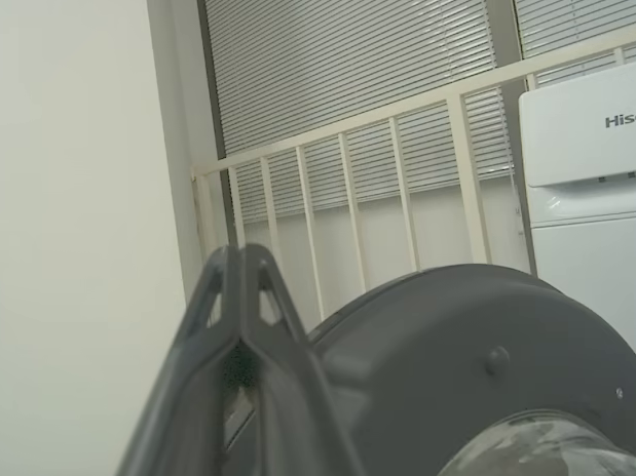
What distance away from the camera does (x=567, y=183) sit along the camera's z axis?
1.604 ft

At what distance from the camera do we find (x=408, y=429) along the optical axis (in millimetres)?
253

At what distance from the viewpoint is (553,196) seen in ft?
1.634

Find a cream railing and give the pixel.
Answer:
(465,158)

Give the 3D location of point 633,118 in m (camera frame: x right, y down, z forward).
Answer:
(0.261, -0.101, 0.448)

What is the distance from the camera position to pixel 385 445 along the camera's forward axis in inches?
9.74

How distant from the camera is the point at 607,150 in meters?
0.461

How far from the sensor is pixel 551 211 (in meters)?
0.501

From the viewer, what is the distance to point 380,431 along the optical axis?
0.246 meters

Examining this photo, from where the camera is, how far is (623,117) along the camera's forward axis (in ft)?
1.482
